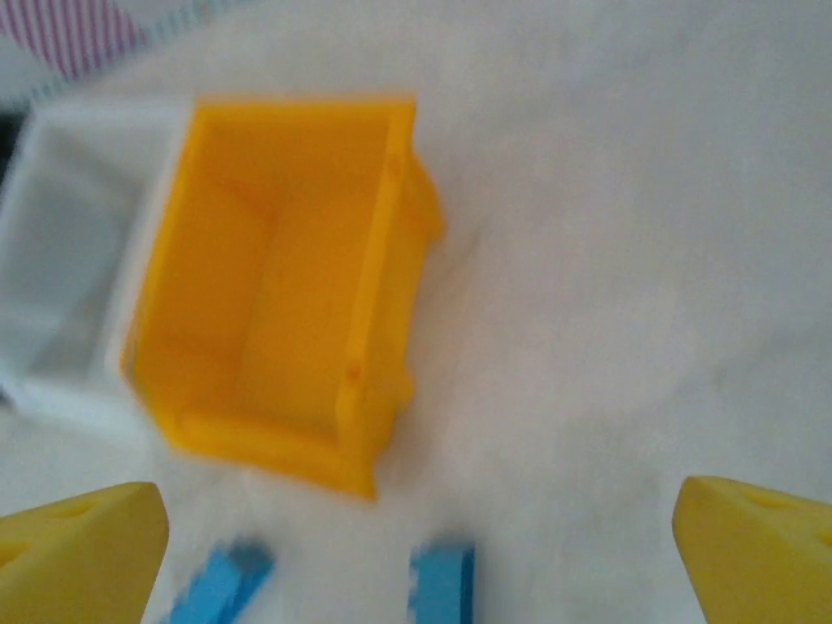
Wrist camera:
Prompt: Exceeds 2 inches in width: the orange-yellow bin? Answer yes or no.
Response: yes

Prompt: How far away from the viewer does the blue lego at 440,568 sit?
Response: 8.8 inches

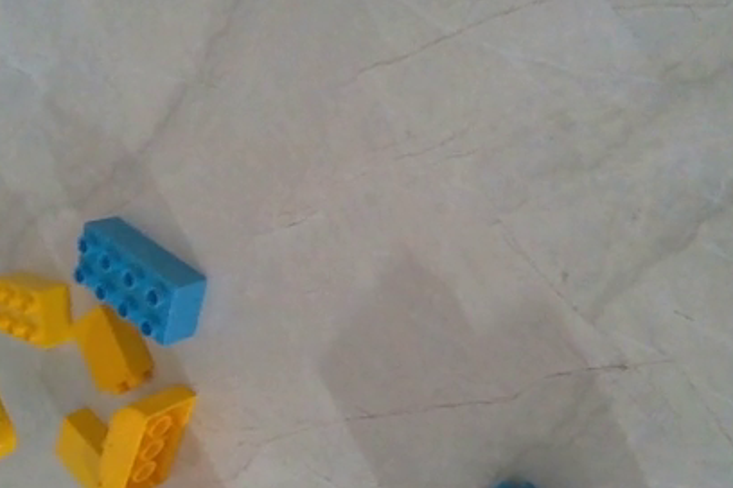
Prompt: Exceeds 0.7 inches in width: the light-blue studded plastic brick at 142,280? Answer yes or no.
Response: yes

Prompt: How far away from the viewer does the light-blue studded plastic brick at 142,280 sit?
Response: 12.1 inches

